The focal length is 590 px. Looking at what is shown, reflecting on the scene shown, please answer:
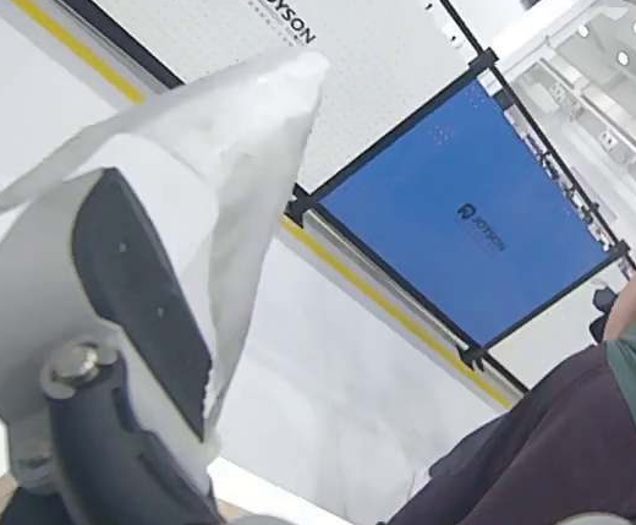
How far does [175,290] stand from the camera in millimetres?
116

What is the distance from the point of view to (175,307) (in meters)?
0.114

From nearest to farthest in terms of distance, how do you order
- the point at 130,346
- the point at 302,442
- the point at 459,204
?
the point at 130,346 < the point at 302,442 < the point at 459,204

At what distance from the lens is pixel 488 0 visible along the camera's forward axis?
514.8 centimetres

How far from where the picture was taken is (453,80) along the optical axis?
2377mm

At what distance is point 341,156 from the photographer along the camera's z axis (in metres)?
2.591

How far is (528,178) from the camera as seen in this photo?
8.917 feet

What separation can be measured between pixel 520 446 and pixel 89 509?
1587 millimetres

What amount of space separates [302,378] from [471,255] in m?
1.332

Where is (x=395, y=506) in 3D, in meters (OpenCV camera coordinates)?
(0.261, 0.808, 2.033)

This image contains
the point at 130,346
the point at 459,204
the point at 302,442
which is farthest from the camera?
the point at 459,204

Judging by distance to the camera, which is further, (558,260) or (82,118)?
(558,260)

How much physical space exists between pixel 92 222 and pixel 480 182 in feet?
9.098

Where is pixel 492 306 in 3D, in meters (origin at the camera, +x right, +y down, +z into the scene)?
(0.974, 0.253, 3.235)

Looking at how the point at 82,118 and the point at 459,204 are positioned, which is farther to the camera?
the point at 459,204

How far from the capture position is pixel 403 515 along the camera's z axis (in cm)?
172.1

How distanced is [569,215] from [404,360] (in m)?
1.125

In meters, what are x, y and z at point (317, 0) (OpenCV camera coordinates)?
(-0.013, -0.991, 2.146)

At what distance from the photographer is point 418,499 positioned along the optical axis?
169.6 centimetres

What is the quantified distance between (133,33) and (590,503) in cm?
210.4

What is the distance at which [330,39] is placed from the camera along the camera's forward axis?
2249 millimetres

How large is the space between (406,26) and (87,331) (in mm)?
2367
